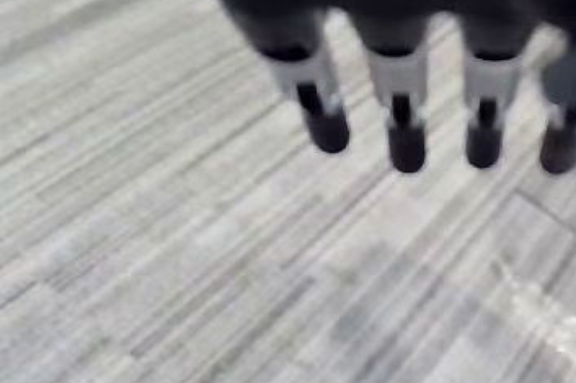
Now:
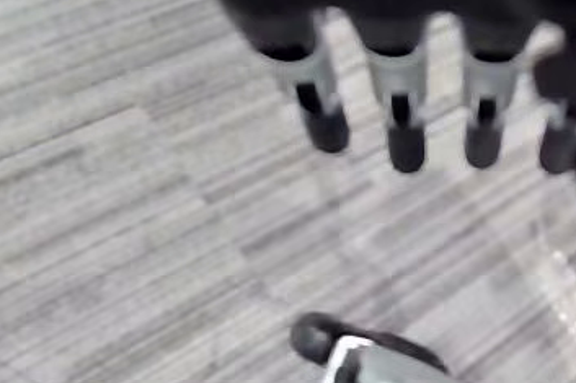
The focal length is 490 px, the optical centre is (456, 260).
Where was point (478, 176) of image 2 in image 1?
[422, 237]
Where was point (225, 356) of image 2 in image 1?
out of view
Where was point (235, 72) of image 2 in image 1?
[139, 216]
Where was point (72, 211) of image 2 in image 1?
out of view
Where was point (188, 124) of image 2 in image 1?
[98, 283]
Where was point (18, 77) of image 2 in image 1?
out of view
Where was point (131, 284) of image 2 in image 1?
out of view
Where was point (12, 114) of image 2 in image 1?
out of view
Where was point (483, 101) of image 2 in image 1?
on the gripper
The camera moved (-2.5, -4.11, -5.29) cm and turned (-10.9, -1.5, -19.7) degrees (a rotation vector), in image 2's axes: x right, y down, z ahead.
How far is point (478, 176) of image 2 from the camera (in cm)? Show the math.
Same point in image 1: (422, 237)
Lens distortion: small
Corrected for the turn = (422, 237) rotated by (10.9, 1.5, 19.7) degrees = (460, 135)
Shift in y = 135 - 176 = -41 px
Pixels from centre = 135 - 260 = -125 px
Depth = (focal length × move down - pixels from centre × move ahead) / shift = (490 × (-4.11) - (-125) × (-5.29)) / (-41) = (-2013.9 - 661.25) / (-41) = -2675.15 / (-41) = 65.2 cm
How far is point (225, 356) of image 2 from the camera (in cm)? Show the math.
Same point in image 1: out of view, so can't triangulate
Estimated depth ≈ 51.2 cm
